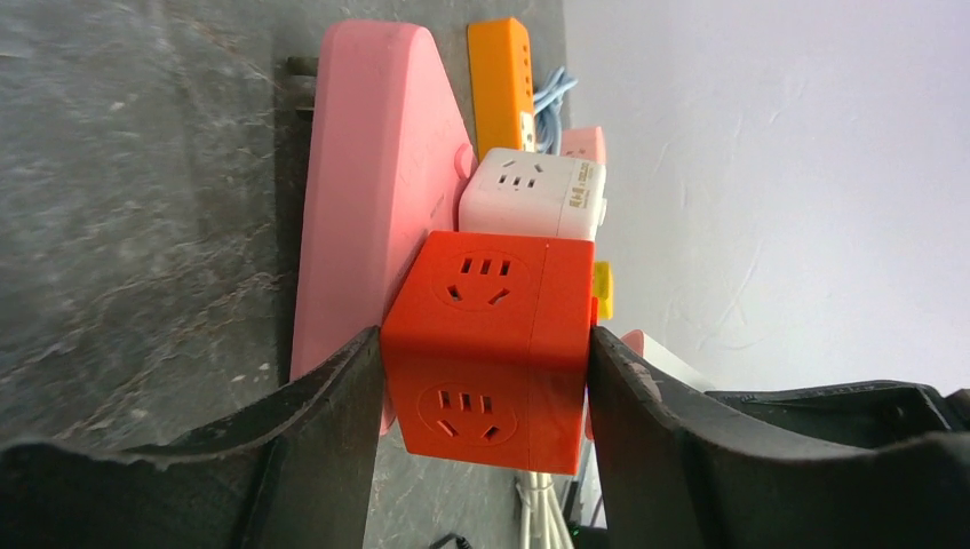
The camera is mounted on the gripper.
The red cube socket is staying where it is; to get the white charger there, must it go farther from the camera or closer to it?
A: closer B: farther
A: closer
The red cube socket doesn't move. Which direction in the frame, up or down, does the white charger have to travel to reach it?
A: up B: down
B: down
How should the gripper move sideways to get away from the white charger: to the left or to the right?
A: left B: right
A: left
